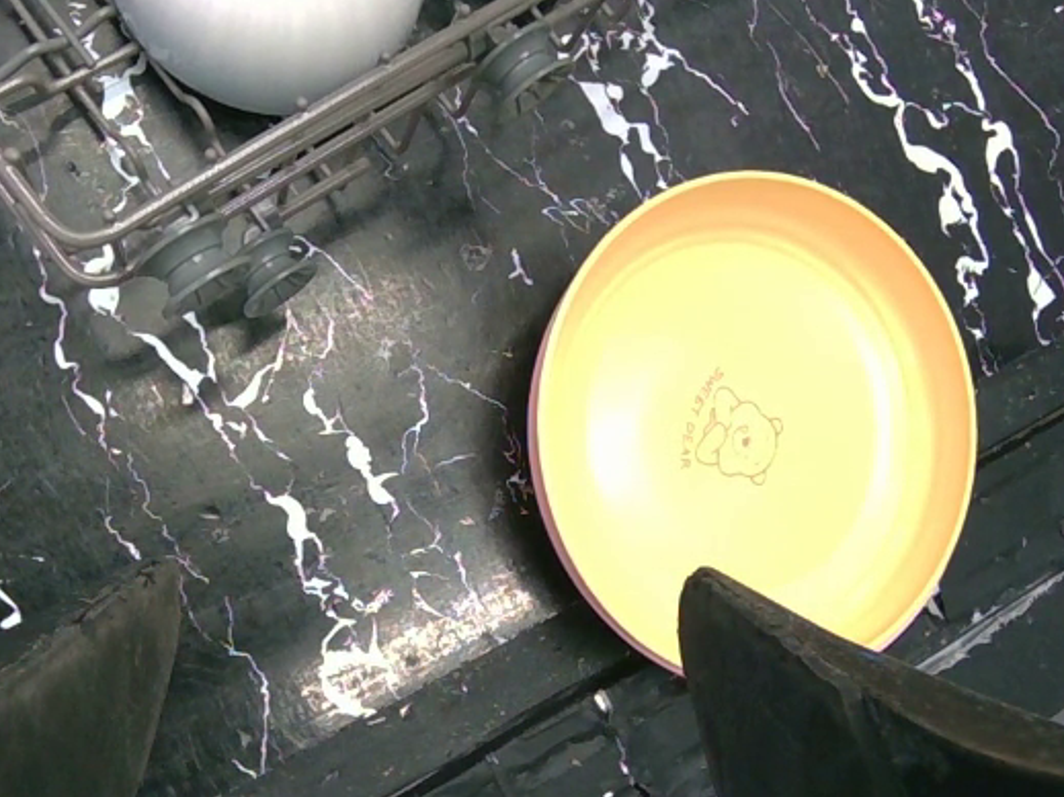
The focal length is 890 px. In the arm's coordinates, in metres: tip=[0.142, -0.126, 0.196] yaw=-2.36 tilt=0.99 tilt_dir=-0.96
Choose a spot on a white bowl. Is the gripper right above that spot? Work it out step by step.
White bowl: at (265, 39)
Where the gripper would land: (302, 568)
Gap right in the image ≈ -0.022 m
Gap up in the image ≈ 0.174 m
Image right, in the arm's axes = (cos(yaw), sin(yaw)) = (cos(-2.36), sin(-2.36)) = (-0.710, -0.704)
Image up, in the arm's axes = (-sin(yaw), cos(yaw)) = (0.704, -0.710)
Move = gap right × image right + gap up × image up = -0.022 × (-0.710, -0.704) + 0.174 × (0.704, -0.710) = (0.138, -0.108) m
Goal = tip + move = (0.142, -0.126) + (0.138, -0.108) = (0.280, -0.234) m
Length of the move = √(0.138² + (-0.108)²) = 0.175 m
Lined up (within 0.02 m)? 0.175 ≥ 0.02, so no
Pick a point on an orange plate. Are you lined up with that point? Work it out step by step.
Orange plate: at (753, 402)
Where the gripper would land: (302, 568)
Gap right in the image ≈ 0.182 m
Gap up in the image ≈ 0.069 m
Image right, in the arm's axes = (cos(yaw), sin(yaw)) = (cos(-2.36), sin(-2.36)) = (-0.710, -0.704)
Image up, in the arm's axes = (-sin(yaw), cos(yaw)) = (0.704, -0.710)
Move = gap right × image right + gap up × image up = 0.182 × (-0.710, -0.704) + 0.069 × (0.704, -0.710) = (-0.081, -0.177) m
Goal = tip + move = (0.142, -0.126) + (-0.081, -0.177) = (0.061, -0.303) m
Length of the move = √((-0.081)² + (-0.177)²) = 0.195 m
Lined up (within 0.02 m)? 0.195 ≥ 0.02, so no
